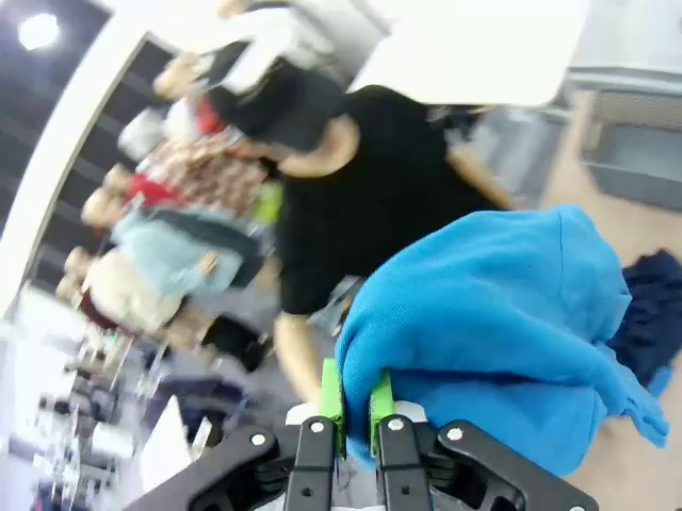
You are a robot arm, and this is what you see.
the person located at (373, 201) camera depth (feet): 2.4
farther from viewpoint the spot at pixel (617, 106) vs the spot at pixel (218, 225): spot at pixel (218, 225)
the spot at pixel (469, 181)-to-spot at pixel (553, 105) depth gap (feet): 3.7
nearer of the spot at pixel (367, 495) and the spot at pixel (74, 15): spot at pixel (367, 495)
the spot at pixel (223, 422) depth (feet): 8.1
